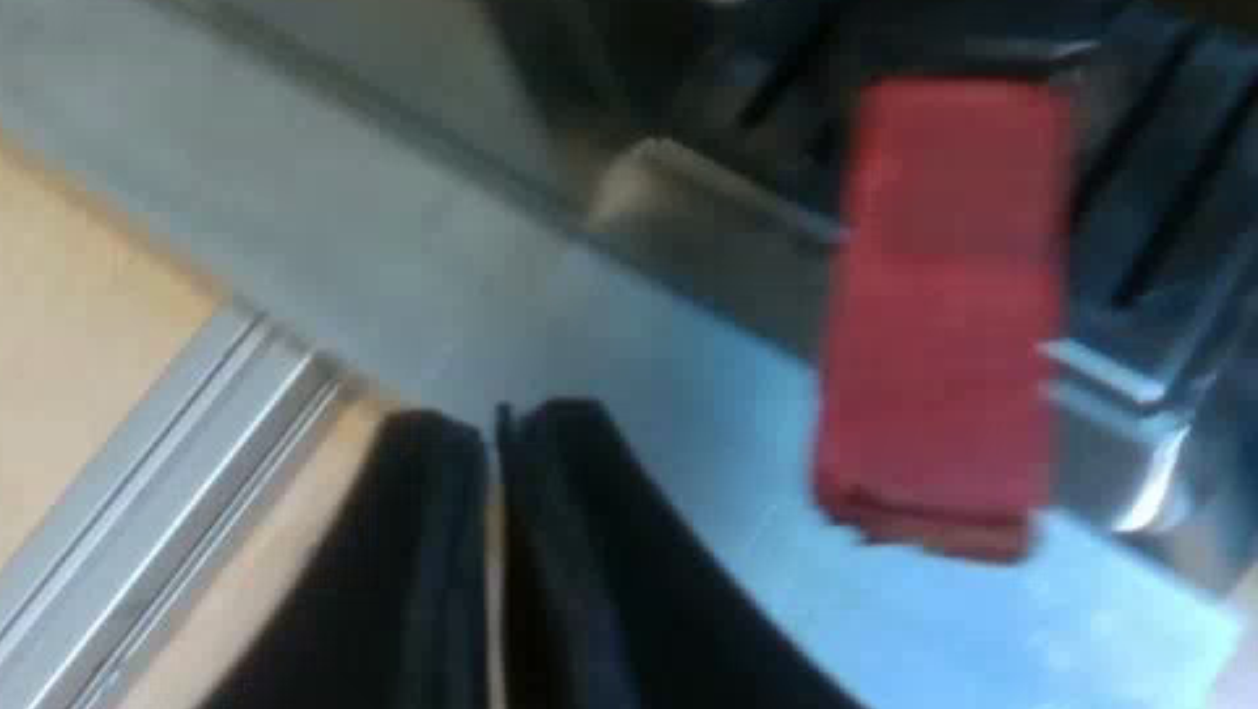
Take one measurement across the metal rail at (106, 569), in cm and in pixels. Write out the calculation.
True size ≈ 3.8 cm
Endpoints: (45, 519), (170, 622)
Size in the image = √((170 − 45)² + (622 − 519)²) = 162 px
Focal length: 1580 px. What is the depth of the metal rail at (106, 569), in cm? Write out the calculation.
Depth = focal length × true size ÷ size in the image = 1580 × 3.8 ÷ 162 = 37.1 cm
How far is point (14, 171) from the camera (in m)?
0.453
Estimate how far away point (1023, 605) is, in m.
0.275
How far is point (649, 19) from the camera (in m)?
0.320
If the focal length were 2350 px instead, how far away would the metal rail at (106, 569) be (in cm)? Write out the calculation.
Depth = focal length × true size ÷ size in the image = 2350 × 3.8 ÷ 162 = 55.1 cm
